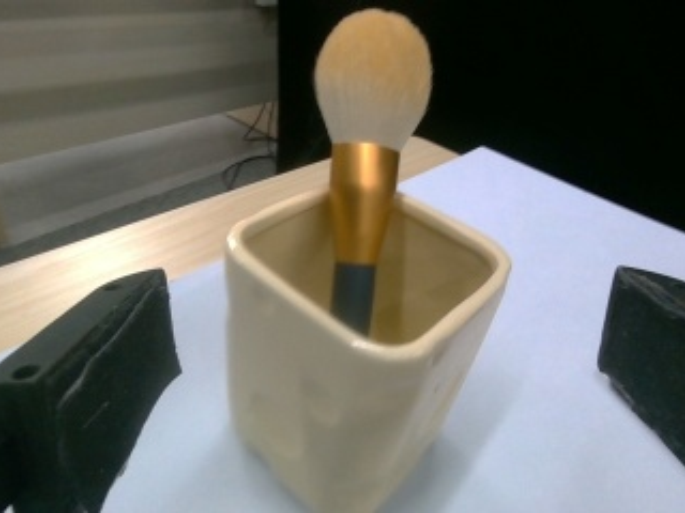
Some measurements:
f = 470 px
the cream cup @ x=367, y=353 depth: 0.122 metres
